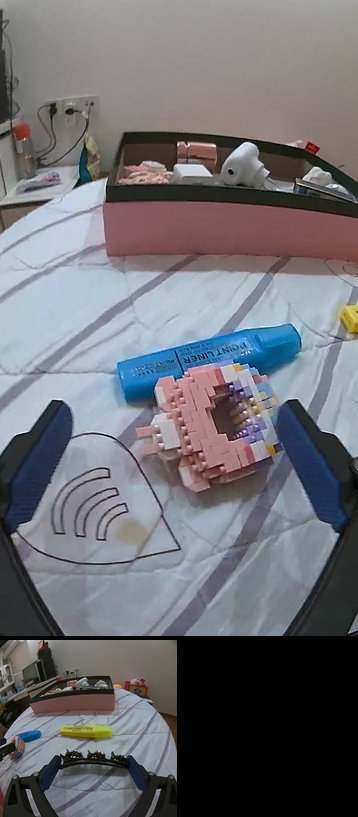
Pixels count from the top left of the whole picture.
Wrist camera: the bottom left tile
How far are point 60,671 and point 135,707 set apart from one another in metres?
1.480

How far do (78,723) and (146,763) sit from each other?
156 mm

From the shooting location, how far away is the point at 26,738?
161 mm

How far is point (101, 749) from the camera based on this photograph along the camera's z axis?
13.1 centimetres

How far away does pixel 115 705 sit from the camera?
0.226m

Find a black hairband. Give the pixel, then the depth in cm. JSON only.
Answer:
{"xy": [94, 759], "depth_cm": 10.0}

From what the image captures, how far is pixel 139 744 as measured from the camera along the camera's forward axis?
0.124 metres

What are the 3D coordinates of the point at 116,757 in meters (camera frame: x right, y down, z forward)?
(0.038, 0.038, 0.103)

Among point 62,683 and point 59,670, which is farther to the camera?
point 59,670

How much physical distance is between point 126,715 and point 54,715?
0.195m

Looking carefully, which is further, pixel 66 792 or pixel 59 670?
pixel 59 670

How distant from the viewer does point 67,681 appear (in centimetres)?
38.4

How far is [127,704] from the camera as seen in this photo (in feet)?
0.741

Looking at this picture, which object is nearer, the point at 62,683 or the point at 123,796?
the point at 123,796

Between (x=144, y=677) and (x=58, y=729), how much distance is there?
148.3 centimetres

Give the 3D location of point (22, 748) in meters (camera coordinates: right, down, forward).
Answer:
(-0.148, 0.042, 0.140)

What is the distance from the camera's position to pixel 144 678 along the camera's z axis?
0.960 metres

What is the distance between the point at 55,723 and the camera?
0.199m
